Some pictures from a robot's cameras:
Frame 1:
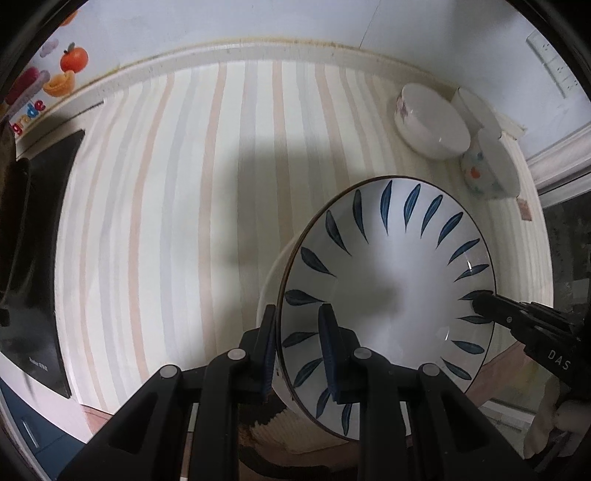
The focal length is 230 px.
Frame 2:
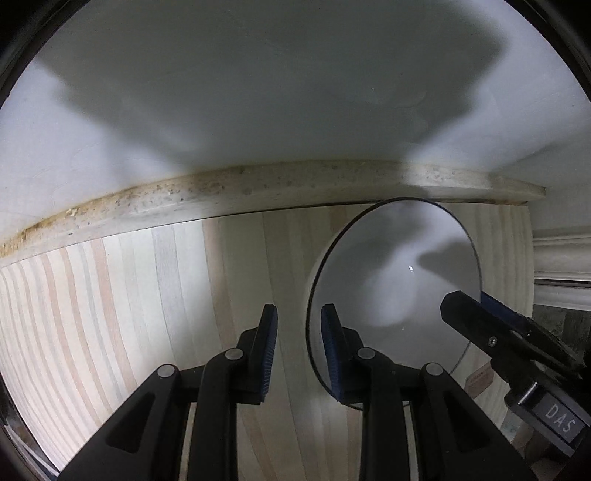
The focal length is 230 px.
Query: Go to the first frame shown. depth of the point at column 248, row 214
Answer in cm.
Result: 21
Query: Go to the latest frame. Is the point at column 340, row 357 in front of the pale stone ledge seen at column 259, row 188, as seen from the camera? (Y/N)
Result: Y
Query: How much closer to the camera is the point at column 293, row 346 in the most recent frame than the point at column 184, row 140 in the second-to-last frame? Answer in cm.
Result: 7
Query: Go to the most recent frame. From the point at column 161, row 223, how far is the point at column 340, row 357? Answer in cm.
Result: 13
